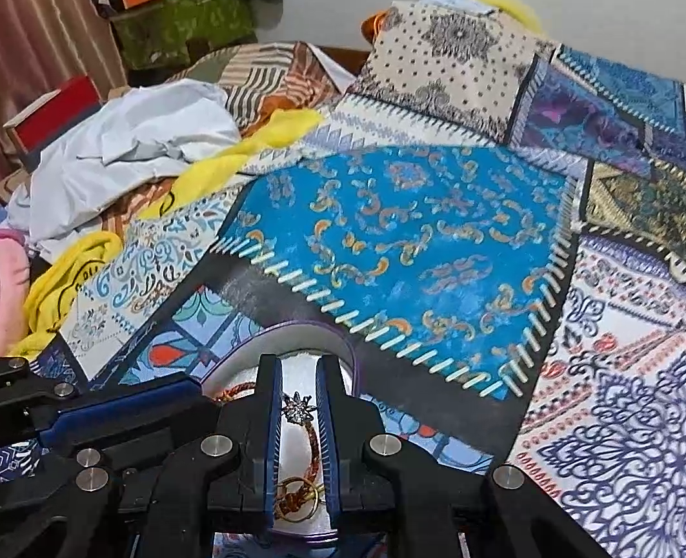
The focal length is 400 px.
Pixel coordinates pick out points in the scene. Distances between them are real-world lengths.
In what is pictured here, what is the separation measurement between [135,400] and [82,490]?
0.057 m

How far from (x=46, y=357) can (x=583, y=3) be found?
1.516 m

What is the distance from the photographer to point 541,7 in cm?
95.4

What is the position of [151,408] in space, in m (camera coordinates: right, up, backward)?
(-0.060, -0.042, -0.111)

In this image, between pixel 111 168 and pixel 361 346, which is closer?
pixel 361 346

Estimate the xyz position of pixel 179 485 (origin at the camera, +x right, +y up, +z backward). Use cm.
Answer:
(-3.0, -4.0, -6.4)

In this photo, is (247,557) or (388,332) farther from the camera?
(388,332)

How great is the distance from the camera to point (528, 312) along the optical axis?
21.6 centimetres

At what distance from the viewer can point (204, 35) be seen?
4.034 ft

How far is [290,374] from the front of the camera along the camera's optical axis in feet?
0.588

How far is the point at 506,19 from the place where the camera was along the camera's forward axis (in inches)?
21.01

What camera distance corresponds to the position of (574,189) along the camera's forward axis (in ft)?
1.056

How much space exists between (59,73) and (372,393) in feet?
5.818

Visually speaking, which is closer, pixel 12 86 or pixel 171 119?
pixel 171 119

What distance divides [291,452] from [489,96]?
0.472 m

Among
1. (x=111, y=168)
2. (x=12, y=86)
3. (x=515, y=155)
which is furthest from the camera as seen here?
(x=12, y=86)

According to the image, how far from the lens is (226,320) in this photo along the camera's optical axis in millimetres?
218

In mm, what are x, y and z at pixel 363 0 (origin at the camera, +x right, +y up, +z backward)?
(112, 1030, -1228)

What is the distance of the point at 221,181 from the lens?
0.397 metres

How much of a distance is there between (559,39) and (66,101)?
153.1 cm

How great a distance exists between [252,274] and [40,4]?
1735 millimetres

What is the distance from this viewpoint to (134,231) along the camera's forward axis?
0.989 ft

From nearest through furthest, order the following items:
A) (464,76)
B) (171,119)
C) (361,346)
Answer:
1. (361,346)
2. (464,76)
3. (171,119)
